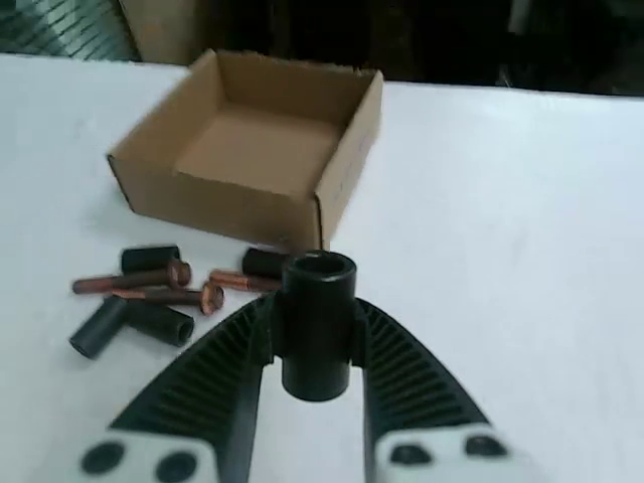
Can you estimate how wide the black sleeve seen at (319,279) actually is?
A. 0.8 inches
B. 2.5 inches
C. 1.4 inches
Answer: A. 0.8 inches
